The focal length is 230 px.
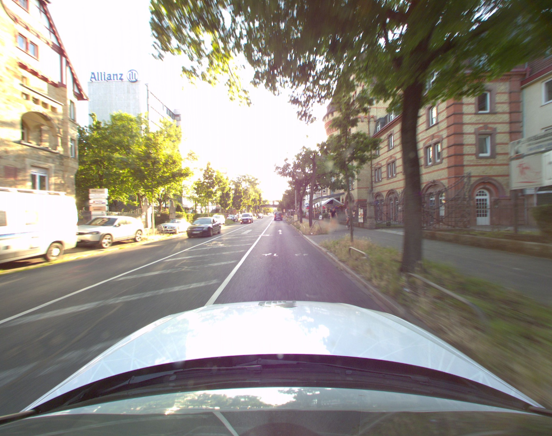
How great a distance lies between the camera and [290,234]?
1732 cm

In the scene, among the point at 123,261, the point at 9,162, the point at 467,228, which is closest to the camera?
the point at 123,261

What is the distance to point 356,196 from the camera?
32.0m

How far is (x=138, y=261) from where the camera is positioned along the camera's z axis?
7.93 meters

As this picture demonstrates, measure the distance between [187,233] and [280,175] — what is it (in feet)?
46.4

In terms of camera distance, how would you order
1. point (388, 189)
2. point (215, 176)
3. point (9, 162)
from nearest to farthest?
point (9, 162), point (388, 189), point (215, 176)

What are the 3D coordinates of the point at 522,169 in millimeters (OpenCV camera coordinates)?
(8352, -1623, 7920)

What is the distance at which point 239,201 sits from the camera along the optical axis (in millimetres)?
54849

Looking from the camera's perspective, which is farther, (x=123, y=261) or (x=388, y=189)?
(x=388, y=189)

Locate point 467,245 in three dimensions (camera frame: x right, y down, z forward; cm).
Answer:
(685, 96, 844)

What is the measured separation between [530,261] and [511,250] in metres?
1.29

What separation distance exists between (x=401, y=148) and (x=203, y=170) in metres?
32.0

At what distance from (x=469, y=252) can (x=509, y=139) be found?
15.9 metres

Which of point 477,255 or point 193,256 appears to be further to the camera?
point 193,256

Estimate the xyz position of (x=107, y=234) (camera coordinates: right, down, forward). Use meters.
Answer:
(-8.57, 0.80, 11.72)

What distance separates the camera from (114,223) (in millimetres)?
12322

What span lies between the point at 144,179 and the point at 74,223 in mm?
7565

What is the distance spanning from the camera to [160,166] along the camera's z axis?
56.4ft

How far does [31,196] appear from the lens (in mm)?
7615

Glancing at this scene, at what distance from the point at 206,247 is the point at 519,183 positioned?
39.8ft

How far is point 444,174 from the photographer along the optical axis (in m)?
17.9

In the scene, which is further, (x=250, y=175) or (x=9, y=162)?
(x=250, y=175)

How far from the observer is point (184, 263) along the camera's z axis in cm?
727
